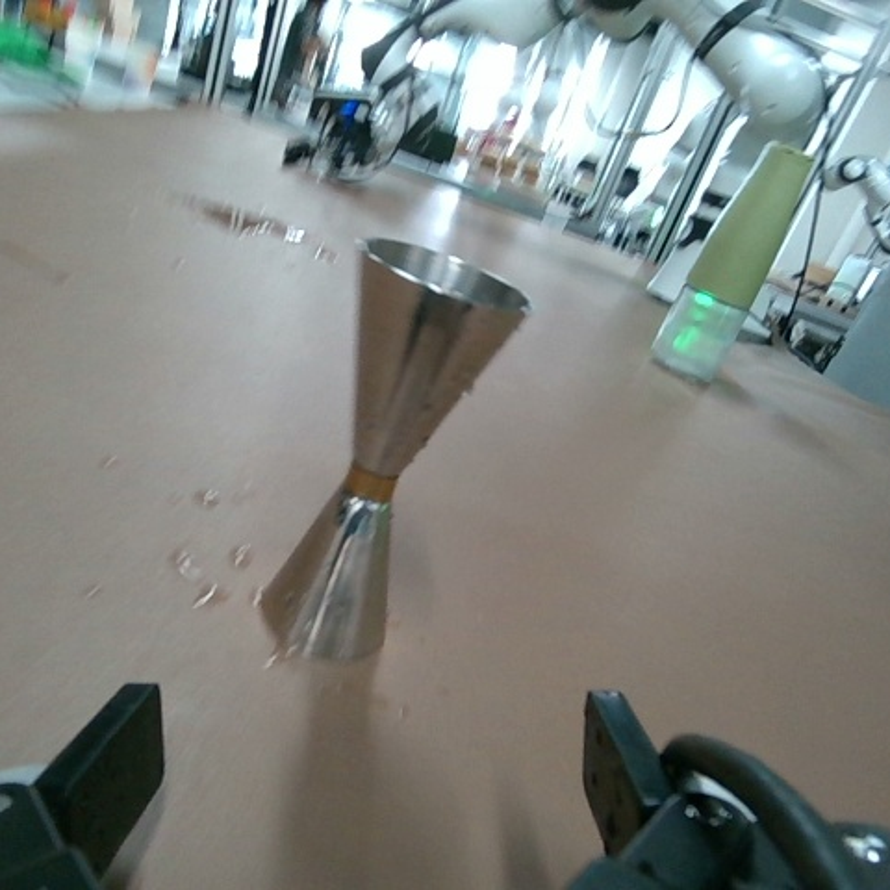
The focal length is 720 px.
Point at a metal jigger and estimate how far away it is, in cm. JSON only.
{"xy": [436, 316], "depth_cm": 16.9}
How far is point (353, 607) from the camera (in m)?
0.222
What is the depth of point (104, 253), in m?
0.481
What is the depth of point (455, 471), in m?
0.362
